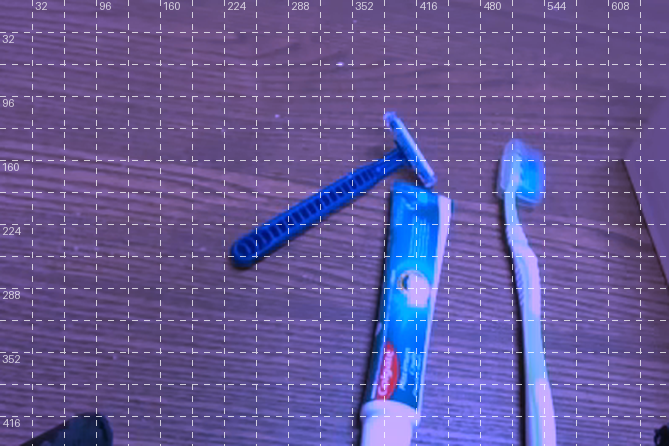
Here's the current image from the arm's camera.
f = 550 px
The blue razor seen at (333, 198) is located 185 mm from the end effector's fingertips.
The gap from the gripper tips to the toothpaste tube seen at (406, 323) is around 126 mm.
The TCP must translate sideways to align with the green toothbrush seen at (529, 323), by 64 mm to the right.
